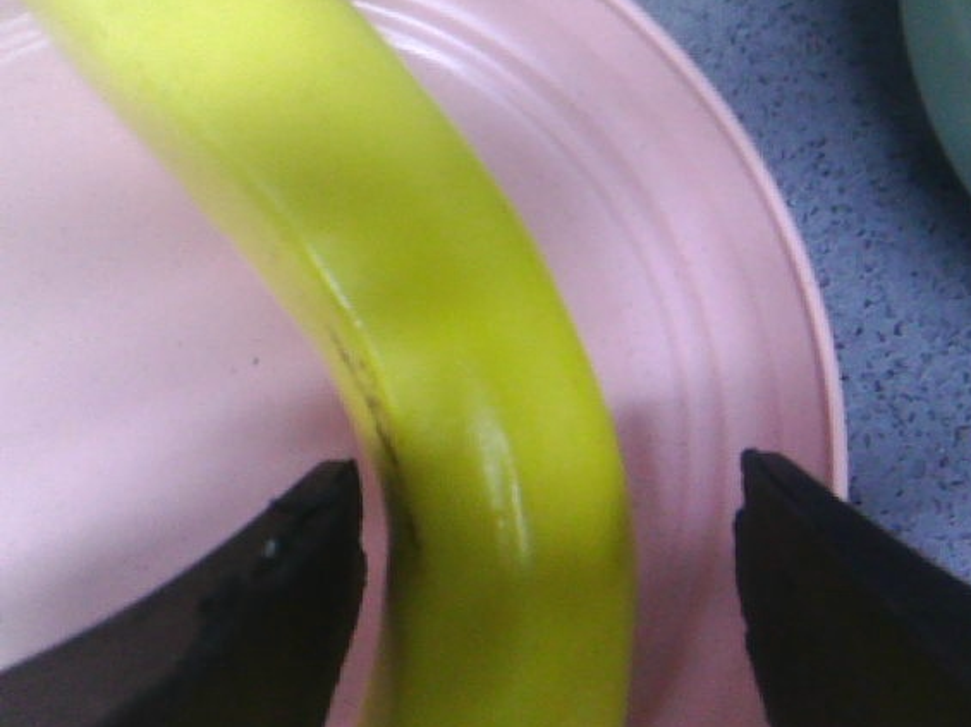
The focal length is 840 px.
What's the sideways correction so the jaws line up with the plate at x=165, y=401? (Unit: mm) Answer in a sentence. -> For the fingers to line up with the plate at x=165, y=401, the hand should shift 64 millimetres to the left.
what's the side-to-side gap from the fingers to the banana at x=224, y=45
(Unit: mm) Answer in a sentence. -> The left/right gap between the gripper fingers and the banana at x=224, y=45 measures 40 millimetres to the left.
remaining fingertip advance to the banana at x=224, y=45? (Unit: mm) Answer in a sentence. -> Ignoring sideways offset, the banana at x=224, y=45 is ahead of the fingertips along the gripper's pointing direction by 15 millimetres.
